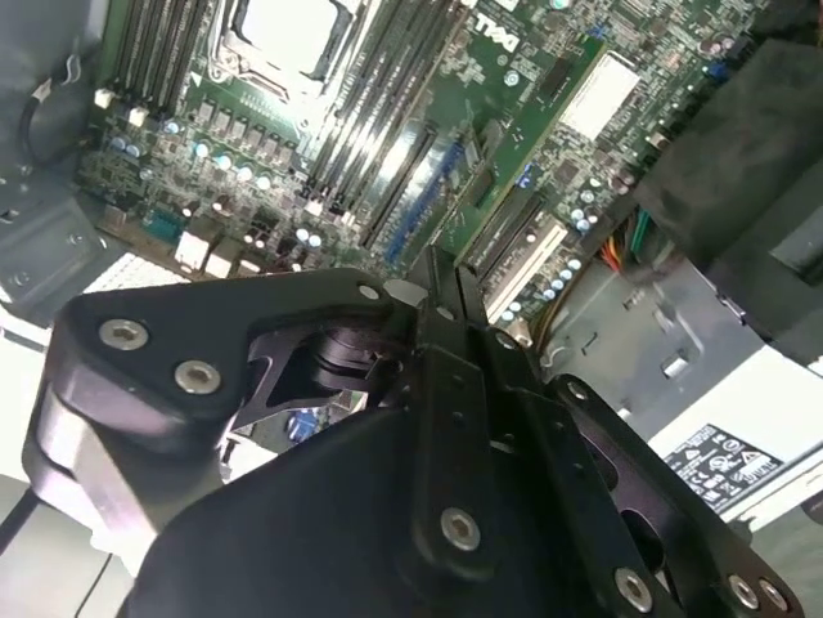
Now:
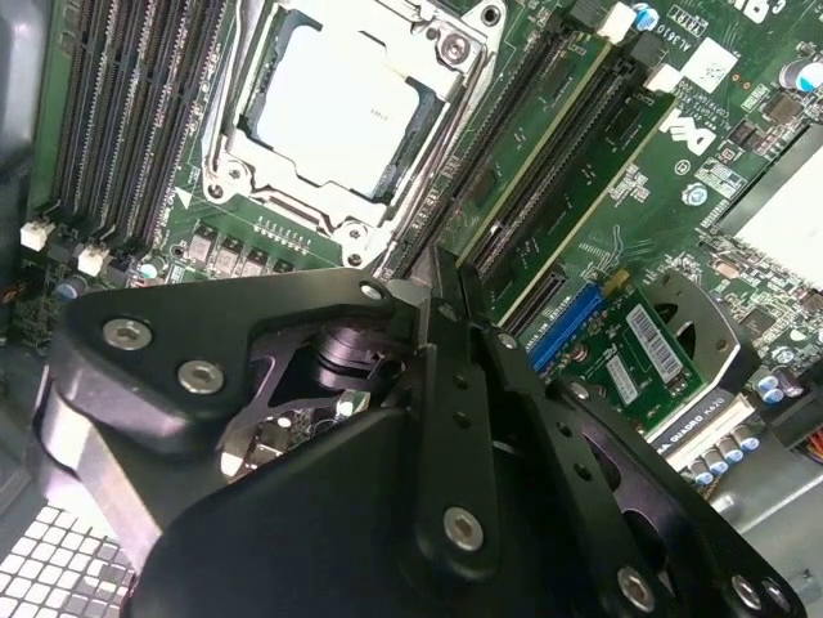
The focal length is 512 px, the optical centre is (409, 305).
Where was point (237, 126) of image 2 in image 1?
[230, 29]
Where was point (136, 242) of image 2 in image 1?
[165, 107]
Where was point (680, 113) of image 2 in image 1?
[496, 24]
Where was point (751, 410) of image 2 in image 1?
[566, 231]
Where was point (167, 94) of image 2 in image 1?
[188, 8]
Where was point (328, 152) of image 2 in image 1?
[285, 46]
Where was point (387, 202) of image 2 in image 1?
[322, 81]
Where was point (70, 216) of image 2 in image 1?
[124, 88]
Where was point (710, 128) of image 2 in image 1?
[515, 34]
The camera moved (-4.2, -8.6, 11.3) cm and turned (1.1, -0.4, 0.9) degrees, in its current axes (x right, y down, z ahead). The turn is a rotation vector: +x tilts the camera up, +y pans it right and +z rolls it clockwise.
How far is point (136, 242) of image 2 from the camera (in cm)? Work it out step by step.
Match in image 1: (165, 107)
Lens distortion: small
With the camera's turn undone = (165, 107) rotated by (-1.1, 0.4, -0.9) degrees = (168, 123)
Shift in y = 123 − 242 = -119 px
Pixels from centre = 123 − 305 = -182 px
Depth = (focal length × move down − pixels from centre × move ahead) ÷ shift = (512 × (-8.6) − (-182) × 11.3) ÷ (-119) = (-4403.2 − (-2056.6)) ÷ (-119) = -2346.6 ÷ (-119) = 19.7 cm
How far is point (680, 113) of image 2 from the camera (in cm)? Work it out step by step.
Match in image 1: (496, 24)
Lens distortion: small
With the camera's turn undone = (496, 24) rotated by (-1.1, 0.4, -0.9) degrees = (494, 35)
Shift in x = 494 − 680 = -186 px
Pixels from centre = 494 − 409 = 85 px
Depth = (focal length × move right − pixels from centre × move ahead) ÷ shift = (512 × (-4.2) − 85 × 11.3) ÷ (-186) = (-2150.4 − 960.5) ÷ (-186) = -3110.9 ÷ (-186) = 16.7 cm
